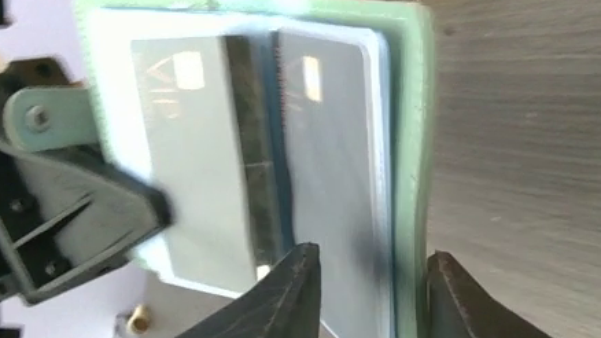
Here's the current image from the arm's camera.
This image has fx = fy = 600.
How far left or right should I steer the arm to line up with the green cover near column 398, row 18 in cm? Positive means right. 0.6
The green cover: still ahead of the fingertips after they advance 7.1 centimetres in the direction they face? no
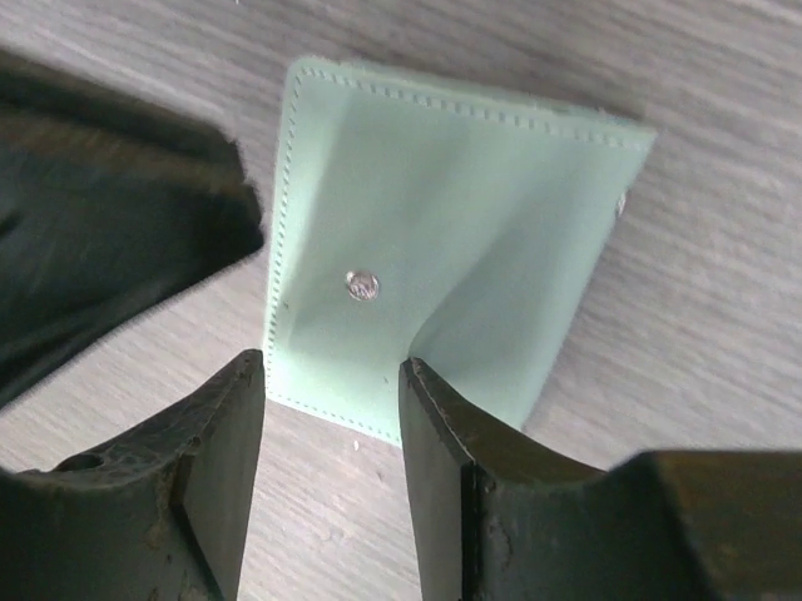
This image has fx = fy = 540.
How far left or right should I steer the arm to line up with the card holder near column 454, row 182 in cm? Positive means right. 2.8
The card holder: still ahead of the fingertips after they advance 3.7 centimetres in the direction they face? no
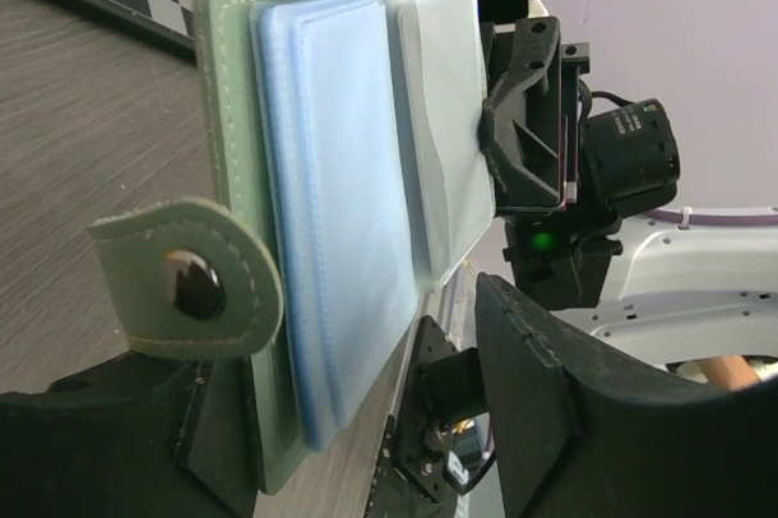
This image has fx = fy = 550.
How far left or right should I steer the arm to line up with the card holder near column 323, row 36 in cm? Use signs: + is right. -0.9
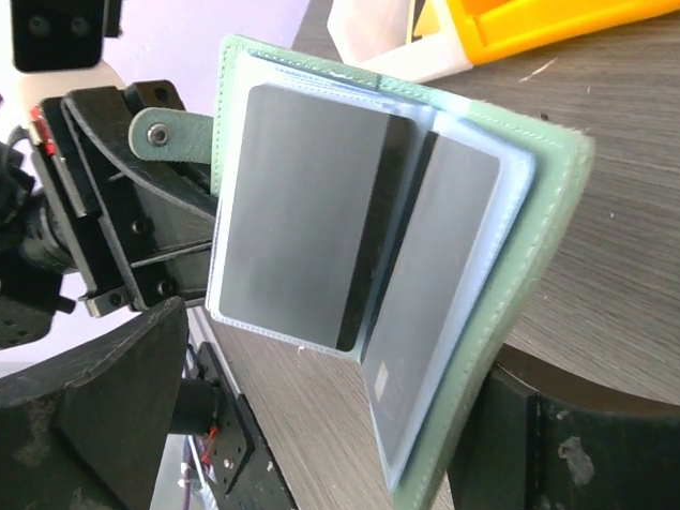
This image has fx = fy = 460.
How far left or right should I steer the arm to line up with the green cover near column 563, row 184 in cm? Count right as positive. 4.3
